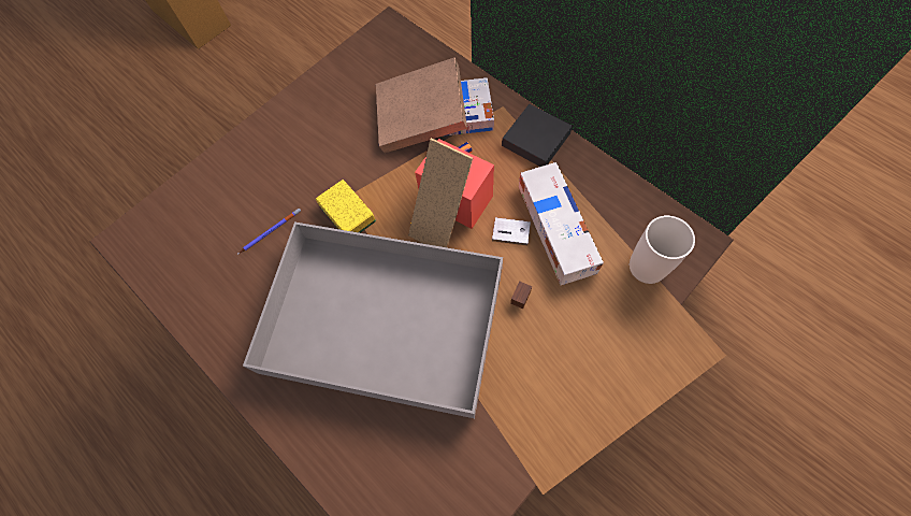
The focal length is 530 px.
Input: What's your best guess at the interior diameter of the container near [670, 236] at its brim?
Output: 6.6 cm.
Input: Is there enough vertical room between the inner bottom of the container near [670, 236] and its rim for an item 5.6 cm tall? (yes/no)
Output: Yes.
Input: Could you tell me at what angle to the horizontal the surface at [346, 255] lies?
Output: 0°.
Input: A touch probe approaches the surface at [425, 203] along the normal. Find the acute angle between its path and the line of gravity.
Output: 58°.
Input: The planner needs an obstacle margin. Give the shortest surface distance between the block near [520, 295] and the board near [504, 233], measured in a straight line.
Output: 7.6 cm.
